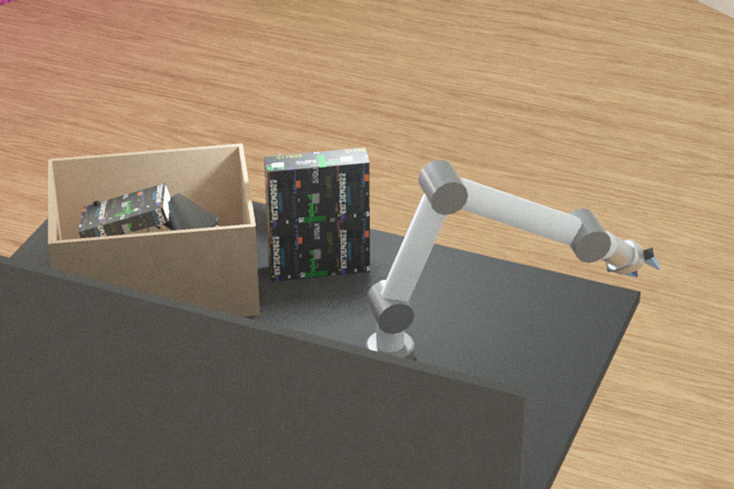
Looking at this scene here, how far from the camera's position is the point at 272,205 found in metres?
3.736

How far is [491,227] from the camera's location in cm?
556.2

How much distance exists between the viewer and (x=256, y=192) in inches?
225.06

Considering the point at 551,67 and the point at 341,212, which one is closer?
the point at 341,212

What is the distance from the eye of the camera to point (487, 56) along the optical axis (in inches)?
251.43

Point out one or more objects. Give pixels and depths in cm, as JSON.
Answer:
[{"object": "book", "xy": [126, 213], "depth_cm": 372.2}, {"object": "box", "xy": [318, 214], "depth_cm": 376.6}]

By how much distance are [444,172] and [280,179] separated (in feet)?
1.381

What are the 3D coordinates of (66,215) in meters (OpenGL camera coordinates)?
(-0.631, 0.062, -3.901)

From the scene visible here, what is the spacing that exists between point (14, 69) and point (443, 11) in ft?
4.994

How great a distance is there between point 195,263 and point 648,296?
1.986m

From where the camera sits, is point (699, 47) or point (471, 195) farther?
point (699, 47)

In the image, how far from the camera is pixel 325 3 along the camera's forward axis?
669.7cm

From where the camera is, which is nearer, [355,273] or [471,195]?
[471,195]

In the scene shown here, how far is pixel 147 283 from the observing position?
12.048ft

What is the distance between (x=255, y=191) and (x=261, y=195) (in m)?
0.027

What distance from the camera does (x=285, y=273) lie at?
3840 mm

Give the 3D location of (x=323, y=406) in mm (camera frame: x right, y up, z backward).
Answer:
(-73, -274, -3150)

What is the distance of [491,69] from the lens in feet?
20.706
